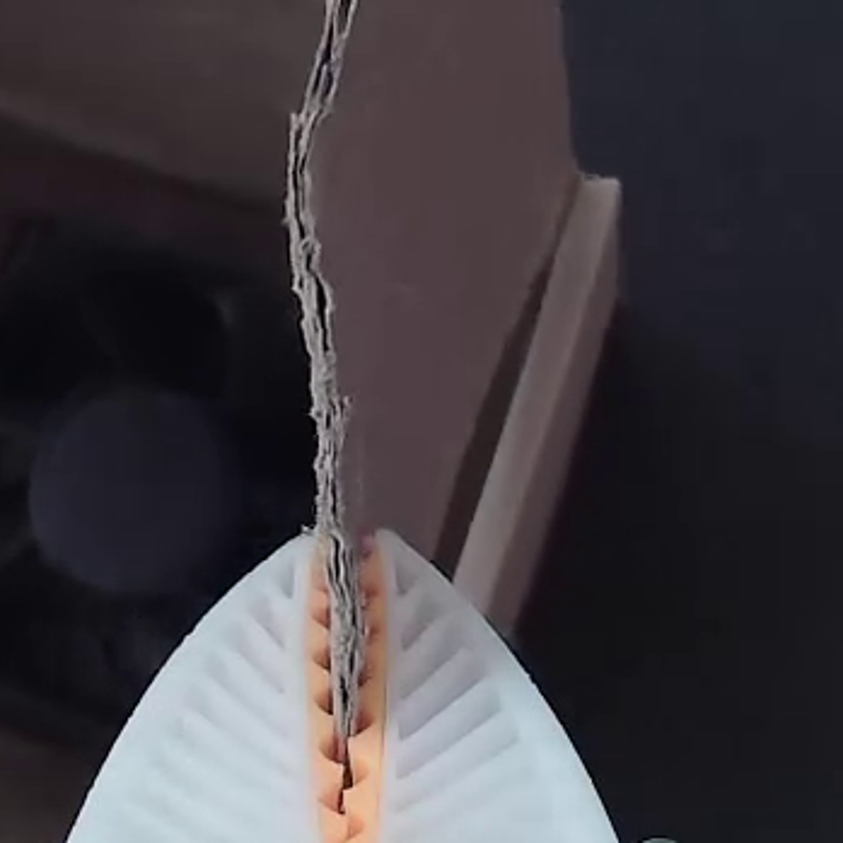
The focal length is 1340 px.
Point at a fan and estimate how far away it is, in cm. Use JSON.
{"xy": [117, 460], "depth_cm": 24.6}
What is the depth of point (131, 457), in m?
0.246
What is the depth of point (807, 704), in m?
0.249
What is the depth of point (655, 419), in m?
0.267
